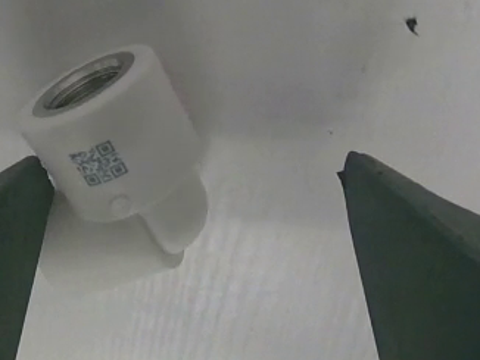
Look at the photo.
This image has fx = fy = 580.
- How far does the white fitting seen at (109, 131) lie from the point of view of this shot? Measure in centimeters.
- 12.6 centimeters
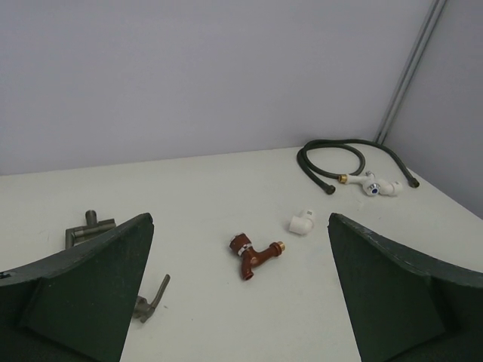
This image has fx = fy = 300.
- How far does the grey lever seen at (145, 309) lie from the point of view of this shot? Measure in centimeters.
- 42.4 centimeters
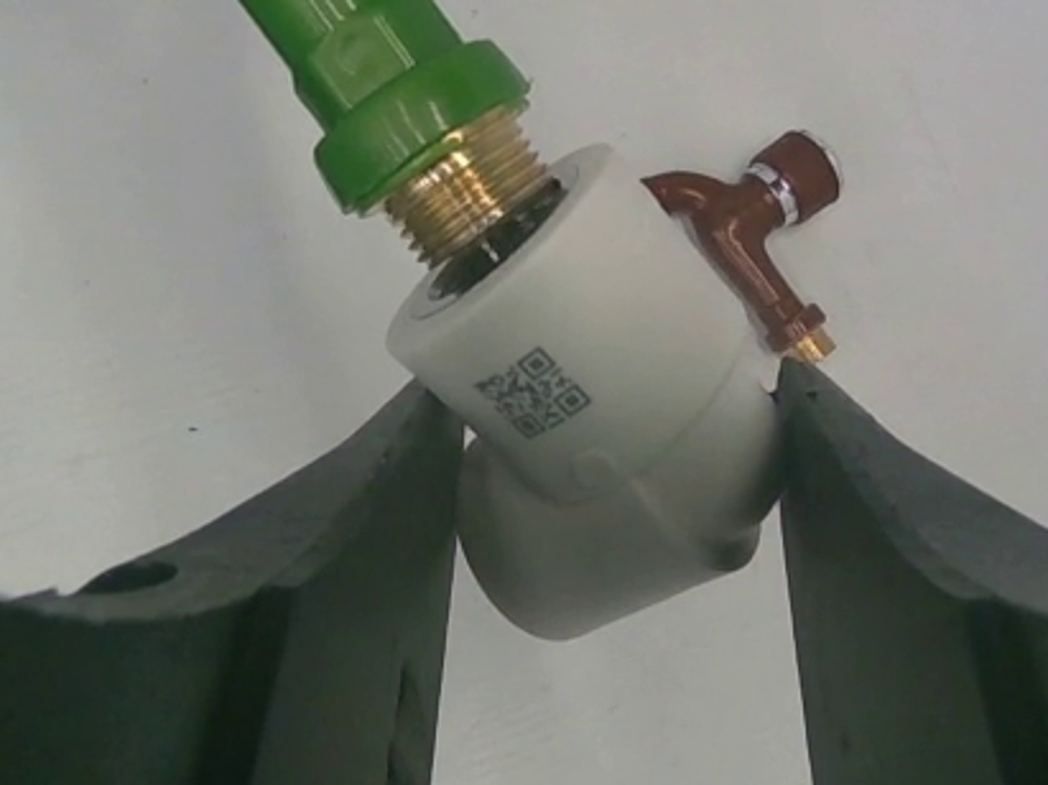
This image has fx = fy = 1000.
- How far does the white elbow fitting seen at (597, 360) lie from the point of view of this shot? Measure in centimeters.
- 11.3 centimeters
